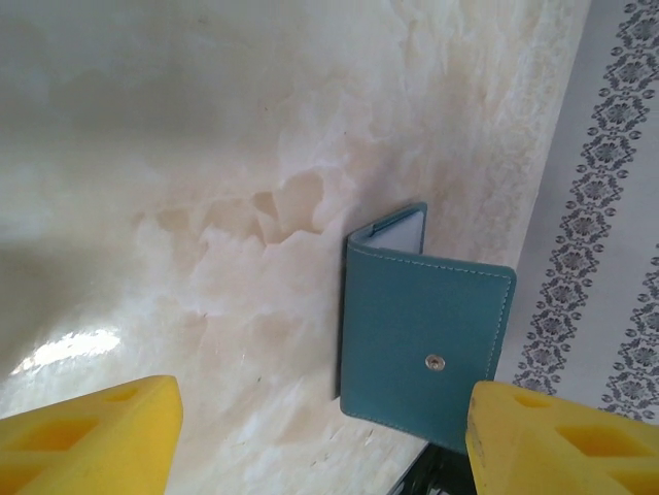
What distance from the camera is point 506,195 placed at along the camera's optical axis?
449 mm

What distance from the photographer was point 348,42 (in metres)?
0.158

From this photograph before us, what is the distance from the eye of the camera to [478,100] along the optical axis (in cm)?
29.7

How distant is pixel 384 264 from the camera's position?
0.184 m

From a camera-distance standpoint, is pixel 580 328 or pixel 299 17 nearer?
pixel 299 17

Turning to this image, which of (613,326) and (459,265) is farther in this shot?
(613,326)

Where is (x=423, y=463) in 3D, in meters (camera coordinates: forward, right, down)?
(0.442, 0.111, 0.233)

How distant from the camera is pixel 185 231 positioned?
0.395 ft

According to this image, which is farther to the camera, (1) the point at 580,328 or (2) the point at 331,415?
(1) the point at 580,328

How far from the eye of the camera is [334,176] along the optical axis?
0.174 metres

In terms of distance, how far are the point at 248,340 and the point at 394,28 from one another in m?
0.150

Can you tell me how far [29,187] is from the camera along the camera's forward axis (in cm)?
8.5

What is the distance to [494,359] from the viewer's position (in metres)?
0.177

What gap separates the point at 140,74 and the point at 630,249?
0.732m

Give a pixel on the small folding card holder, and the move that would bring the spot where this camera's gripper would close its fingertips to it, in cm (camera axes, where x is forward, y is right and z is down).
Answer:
(427, 345), offset (9.6, 4.8, 1.0)

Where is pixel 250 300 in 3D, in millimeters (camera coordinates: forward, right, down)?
(152, -27, 19)

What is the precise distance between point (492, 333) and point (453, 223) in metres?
0.165

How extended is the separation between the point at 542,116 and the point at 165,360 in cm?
52.8
